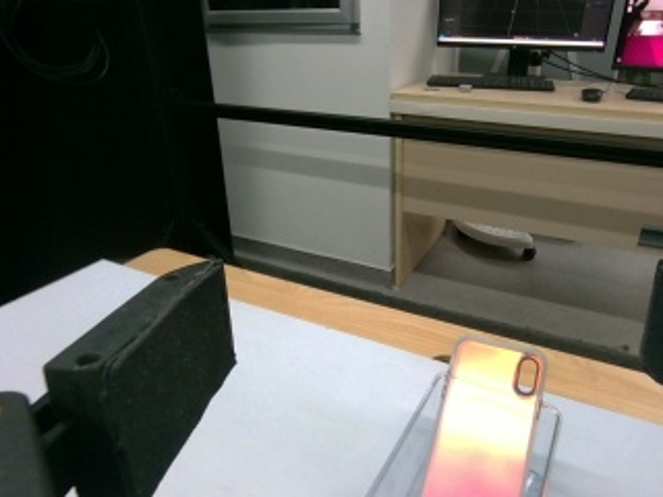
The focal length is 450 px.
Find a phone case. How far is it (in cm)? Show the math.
Position in the image: (492, 404)
Edges: (441, 414), (534, 434)
Span in pixels = √((534 - 441)² + (434 - 414)²) = 95 px
Physical span ≈ 7.0 cm
Distance from the camera = focal length × physical span / span in pixels = 450 × 7.0 / 95 = 33.2 cm
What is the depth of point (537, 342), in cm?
151.3
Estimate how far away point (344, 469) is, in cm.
37.3
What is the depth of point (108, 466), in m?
0.061
